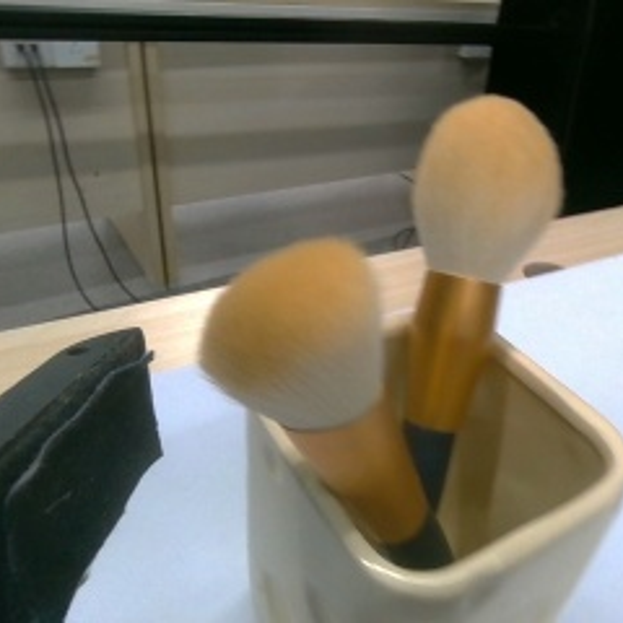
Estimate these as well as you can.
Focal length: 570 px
> Once the picture is rotated 180 degrees, which would have the larger top-origin y pixel value, the cream square cup or the gold ferrule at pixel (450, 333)?
The gold ferrule
> Scanning the photo from top to bottom, do you reach the cream square cup before the gold ferrule?
No
> If an object at the centre and the cream square cup were listed from left to right, would the cream square cup be listed before or after the centre object?
After
